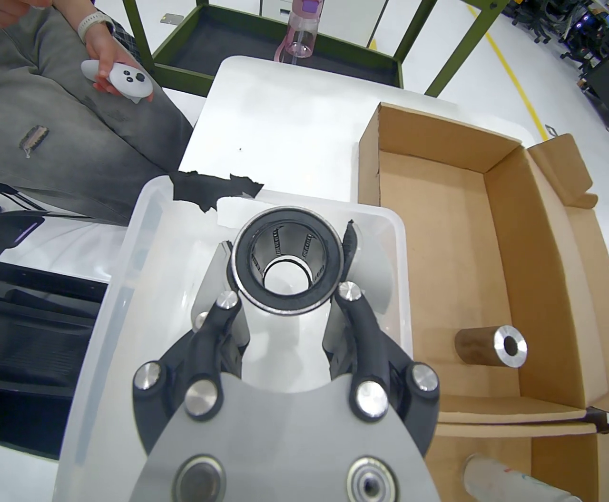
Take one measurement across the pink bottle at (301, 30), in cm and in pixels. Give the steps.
Actual span ~ 7.5 cm
Edges: (287, 26), (316, 36)
Span in pixels = sqrt((316 - 287)**2 + (36 - 26)**2) = 31 px
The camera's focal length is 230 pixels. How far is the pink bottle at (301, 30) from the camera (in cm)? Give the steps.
Depth = focal length * actual span / span in pixels = 230 * 7.5 / 31 = 55.6 cm
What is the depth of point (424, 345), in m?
0.238
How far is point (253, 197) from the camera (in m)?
0.173
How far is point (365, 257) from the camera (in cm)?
10.1
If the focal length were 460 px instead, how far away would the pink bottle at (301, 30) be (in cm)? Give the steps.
Depth = focal length * actual span / span in pixels = 460 * 7.5 / 31 = 111.3 cm
